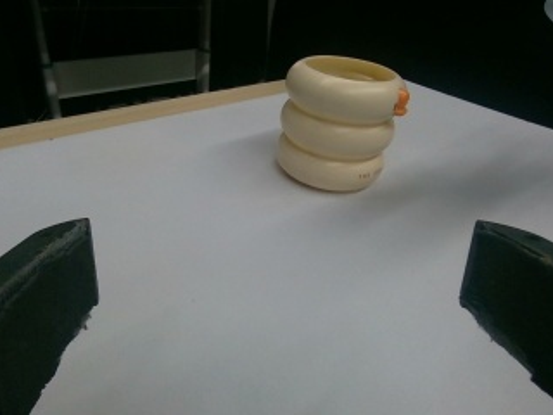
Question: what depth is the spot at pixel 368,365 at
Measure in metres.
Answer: 0.20 metres

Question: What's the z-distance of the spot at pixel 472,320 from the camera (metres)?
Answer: 0.24 metres

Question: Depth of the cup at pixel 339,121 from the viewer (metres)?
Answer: 0.30 metres

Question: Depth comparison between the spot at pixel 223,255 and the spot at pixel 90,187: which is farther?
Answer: The spot at pixel 90,187

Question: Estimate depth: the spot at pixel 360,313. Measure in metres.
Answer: 0.23 metres

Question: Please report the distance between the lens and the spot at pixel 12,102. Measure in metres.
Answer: 1.19 metres

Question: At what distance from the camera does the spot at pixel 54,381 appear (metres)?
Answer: 0.17 metres

